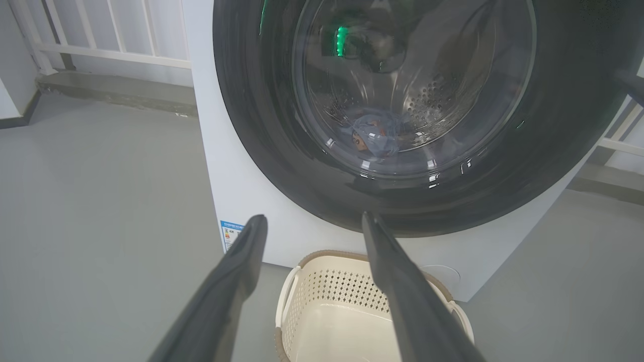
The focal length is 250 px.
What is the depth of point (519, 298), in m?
0.630
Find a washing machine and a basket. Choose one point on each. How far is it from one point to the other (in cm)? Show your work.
Washing machine: pixel (314, 67), depth ≈ 34.6 cm
Basket: pixel (334, 325), depth ≈ 52.7 cm
Offset in the image plane ≈ 46.6 cm
Depth offset = 52.7 − 34.6 = 18.1 cm
Straight-line distance = √(offset in the image plane² + depth offset²) = √(46.6² + 18.1²) = 50.0 cm
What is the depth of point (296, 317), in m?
0.484
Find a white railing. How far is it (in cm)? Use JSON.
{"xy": [61, 47], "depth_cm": 116.4}
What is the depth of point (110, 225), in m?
0.647
